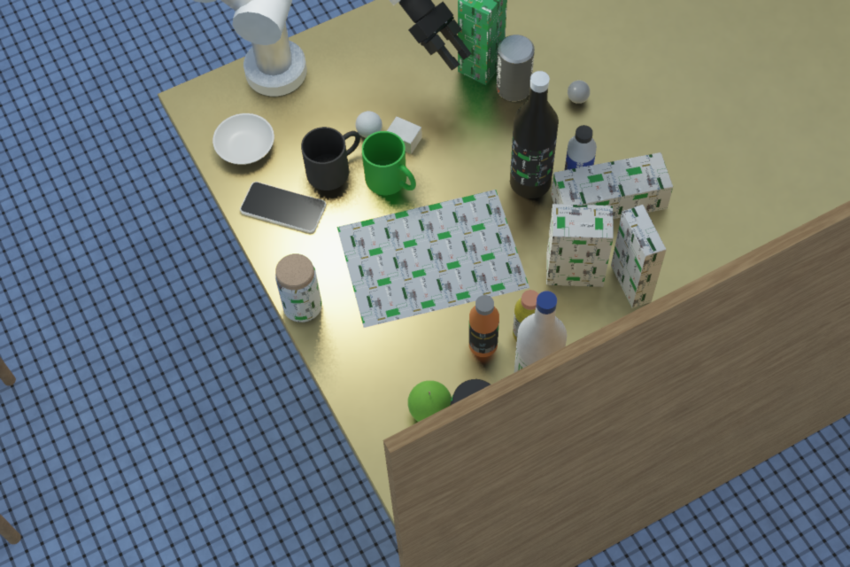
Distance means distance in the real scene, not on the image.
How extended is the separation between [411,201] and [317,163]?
0.19m

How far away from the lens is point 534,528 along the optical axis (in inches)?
90.23

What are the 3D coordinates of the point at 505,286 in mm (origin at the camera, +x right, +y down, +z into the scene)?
(139, 5, 2230)

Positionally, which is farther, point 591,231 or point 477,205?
point 477,205

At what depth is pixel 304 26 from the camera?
3.43 m

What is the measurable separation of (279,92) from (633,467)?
955 millimetres

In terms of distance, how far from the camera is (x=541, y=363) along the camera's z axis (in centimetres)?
168.3

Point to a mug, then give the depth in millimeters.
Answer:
[327, 157], 2363 millimeters

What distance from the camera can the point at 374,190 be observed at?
232.3 cm

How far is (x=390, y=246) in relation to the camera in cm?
227.3

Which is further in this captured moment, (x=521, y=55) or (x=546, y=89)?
(x=521, y=55)

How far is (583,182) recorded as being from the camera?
7.357 ft

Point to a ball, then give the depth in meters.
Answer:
(578, 91), 2.379 meters

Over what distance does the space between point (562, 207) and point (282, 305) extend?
50.4cm

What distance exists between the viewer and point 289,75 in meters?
2.42

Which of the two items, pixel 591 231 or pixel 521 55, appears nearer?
pixel 591 231

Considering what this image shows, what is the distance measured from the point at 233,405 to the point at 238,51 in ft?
3.33

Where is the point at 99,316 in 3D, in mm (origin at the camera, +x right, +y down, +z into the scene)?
(-768, 78, 3027)

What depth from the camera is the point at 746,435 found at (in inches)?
99.94
